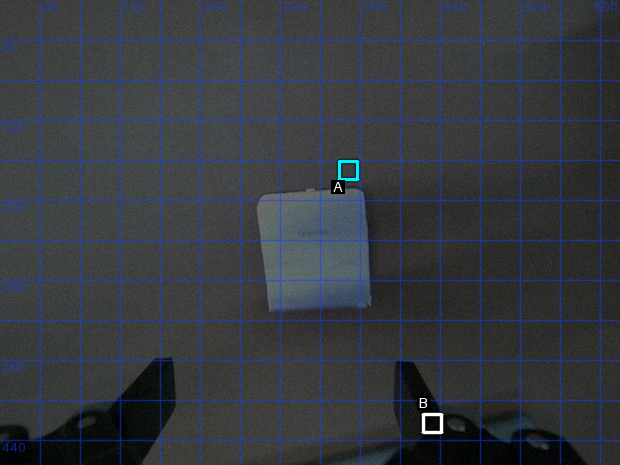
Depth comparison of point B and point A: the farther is point A.
